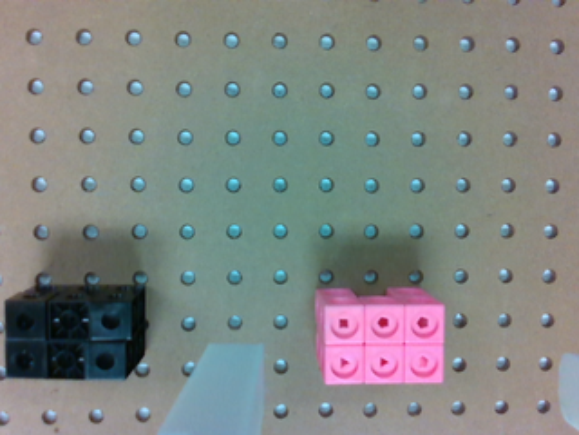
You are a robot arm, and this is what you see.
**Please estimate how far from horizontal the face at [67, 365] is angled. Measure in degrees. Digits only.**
3

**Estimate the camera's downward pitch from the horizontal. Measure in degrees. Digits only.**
84

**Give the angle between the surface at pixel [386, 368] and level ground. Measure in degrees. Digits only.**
1

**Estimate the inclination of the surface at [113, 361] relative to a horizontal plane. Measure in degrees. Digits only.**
10

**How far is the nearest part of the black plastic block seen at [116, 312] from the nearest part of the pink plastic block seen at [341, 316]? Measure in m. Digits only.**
0.089

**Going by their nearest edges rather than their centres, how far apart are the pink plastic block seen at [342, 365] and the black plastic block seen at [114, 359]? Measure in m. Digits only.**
0.092

